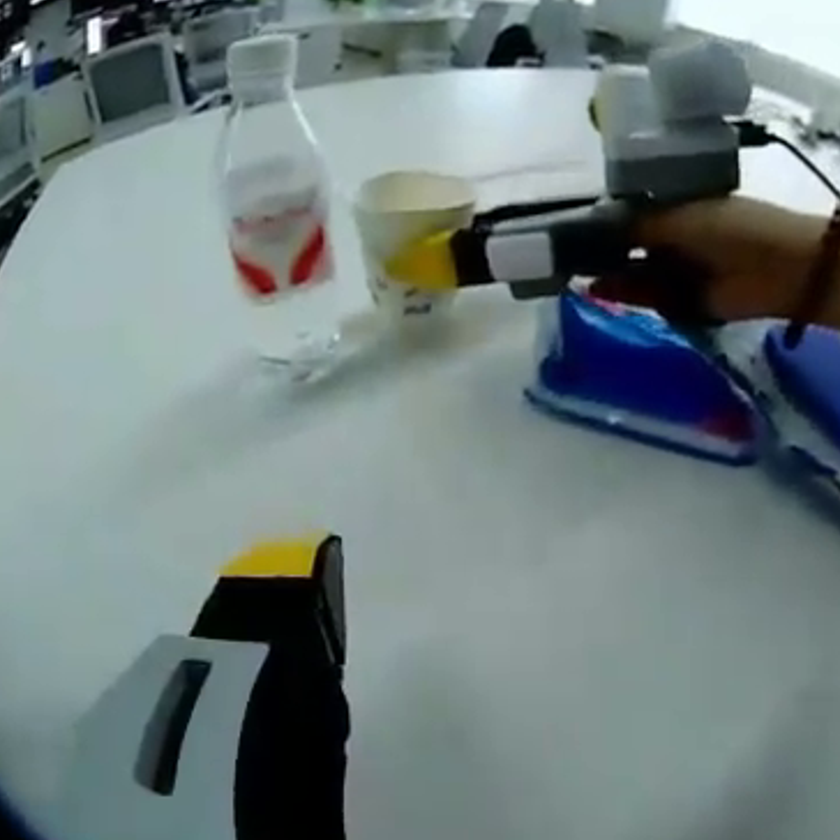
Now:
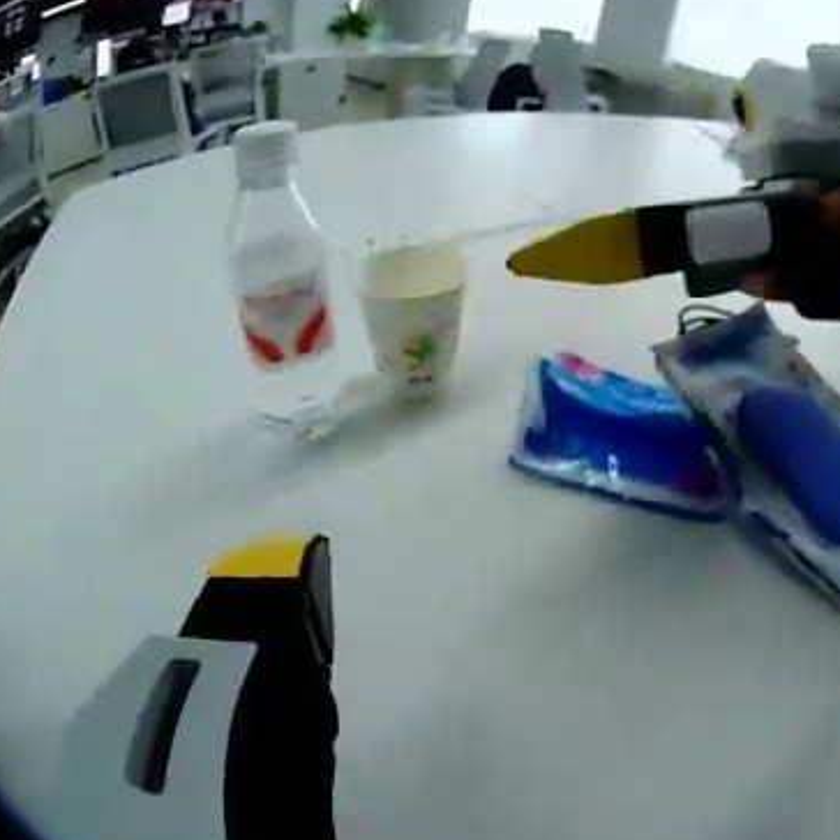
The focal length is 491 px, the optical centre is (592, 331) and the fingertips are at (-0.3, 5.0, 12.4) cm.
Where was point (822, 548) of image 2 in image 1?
out of view
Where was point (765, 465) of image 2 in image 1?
[800, 401]
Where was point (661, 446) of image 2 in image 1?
[687, 382]
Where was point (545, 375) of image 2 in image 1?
[564, 301]
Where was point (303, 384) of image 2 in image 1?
[300, 320]
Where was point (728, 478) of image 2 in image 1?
[760, 416]
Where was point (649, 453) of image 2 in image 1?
[675, 389]
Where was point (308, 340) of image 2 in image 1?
[304, 268]
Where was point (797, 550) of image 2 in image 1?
out of view
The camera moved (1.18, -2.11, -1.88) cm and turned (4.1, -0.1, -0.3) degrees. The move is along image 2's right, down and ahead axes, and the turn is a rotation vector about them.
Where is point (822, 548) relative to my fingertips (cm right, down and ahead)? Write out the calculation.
Match in image 1: out of view, so can't triangulate
Estimated depth ~ 23.0 cm
Right of the camera ~ 12.6 cm
Down from the camera ~ 11.9 cm
From the fingertips = (right, down, depth) - fingertips = (12.6, 11.9, 23.0) - (-0.3, 5.0, 12.4) = (12.9, 6.9, 10.6) cm
Is that point where the fingertips would close? no
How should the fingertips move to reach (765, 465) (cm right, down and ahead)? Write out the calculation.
Match in image 1: (800, 401)
Lens distortion: small
Without the rotation = (800, 401) rotated by (-4.1, 0.1, 0.3) degrees = (803, 438)
Disparity in x = 803 - 765 = 38 px
Pixels from centre = 803 - 592 = 211 px
Depth = (focal length * move right - pixels from centre * move ahead) / disparity = (491 * 1.18 - 211 * (-1.88)) / 38 = (579.38 - (-396.68)) / 38 = 976.06 / 38 = 25.7 cm
Right of the camera ~ 9.7 cm
Down from the camera ~ 7.5 cm
From the fingertips = (right, down, depth) - fingertips = (9.7, 7.5, 25.7) - (-0.3, 5.0, 12.4) = (10.0, 2.5, 13.3) cm
Is that point where the fingertips would close? no
